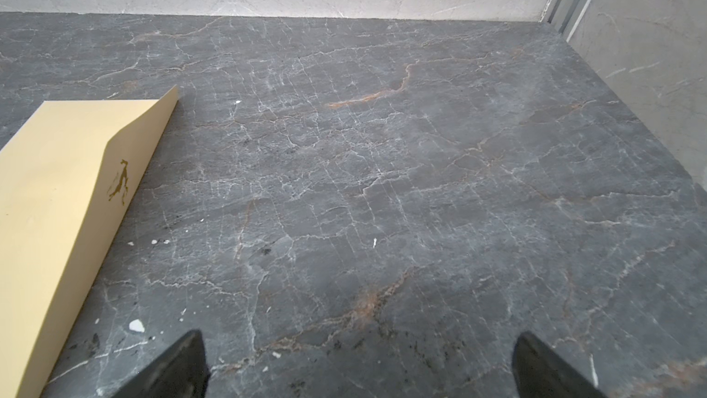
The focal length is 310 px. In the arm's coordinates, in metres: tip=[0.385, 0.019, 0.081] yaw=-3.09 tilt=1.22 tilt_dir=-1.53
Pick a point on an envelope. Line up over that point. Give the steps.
Envelope: pixel (33, 226)
Going straight down, the gripper lands at: (350, 392)
Gap right in the image ≈ -0.199 m
Gap up in the image ≈ 0.081 m
Image right, in the arm's axes = (cos(yaw), sin(yaw)) = (cos(-3.09), sin(-3.09)) = (-0.999, -0.052)
Image up, in the arm's axes = (-sin(yaw), cos(yaw)) = (0.052, -0.999)
Move = gap right × image right + gap up × image up = -0.199 × (-0.999, -0.052) + 0.081 × (0.052, -0.999) = (0.203, -0.071) m
New position = tip + move = (0.385, 0.019) + (0.203, -0.071) = (0.588, -0.052) m
Distance to move = √(0.203² + (-0.071)²) = 0.215 m
Lined up already (within 0.02 m)? 0.215 ≥ 0.02, so no
